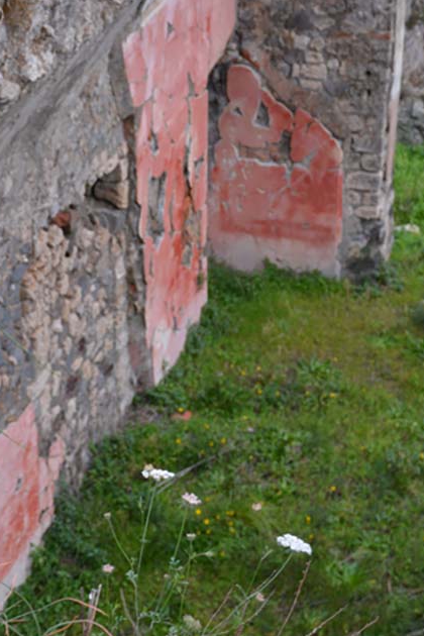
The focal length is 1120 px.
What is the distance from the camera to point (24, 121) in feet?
12.5

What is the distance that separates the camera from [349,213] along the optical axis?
23.0 ft

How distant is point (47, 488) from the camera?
470cm

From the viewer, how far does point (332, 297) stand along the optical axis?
22.9 feet

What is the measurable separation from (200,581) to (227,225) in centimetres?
305

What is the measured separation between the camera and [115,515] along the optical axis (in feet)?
16.1

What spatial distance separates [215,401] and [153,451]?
1.98 feet

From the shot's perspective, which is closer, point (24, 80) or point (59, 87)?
point (24, 80)

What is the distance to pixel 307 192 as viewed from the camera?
6.98 metres

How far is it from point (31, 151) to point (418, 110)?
5571 millimetres

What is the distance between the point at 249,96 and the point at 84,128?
2.47 metres

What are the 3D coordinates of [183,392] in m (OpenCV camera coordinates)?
(-0.15, 0.39, 5.88)

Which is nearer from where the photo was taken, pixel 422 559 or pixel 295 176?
pixel 422 559

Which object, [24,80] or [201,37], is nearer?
[24,80]

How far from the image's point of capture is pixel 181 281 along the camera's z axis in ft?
20.1

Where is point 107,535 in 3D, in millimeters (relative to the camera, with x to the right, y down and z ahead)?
(-446, 927, 4787)

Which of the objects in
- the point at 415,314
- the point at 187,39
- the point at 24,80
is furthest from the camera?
the point at 415,314

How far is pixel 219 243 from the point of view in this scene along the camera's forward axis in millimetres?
7235

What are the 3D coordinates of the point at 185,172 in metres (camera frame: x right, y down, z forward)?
(-0.14, -0.78, 5.97)

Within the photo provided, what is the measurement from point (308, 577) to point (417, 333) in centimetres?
238

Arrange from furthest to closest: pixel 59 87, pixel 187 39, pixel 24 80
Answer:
pixel 187 39 → pixel 59 87 → pixel 24 80

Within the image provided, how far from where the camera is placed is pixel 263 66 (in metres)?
6.75

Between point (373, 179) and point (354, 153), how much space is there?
0.62 feet
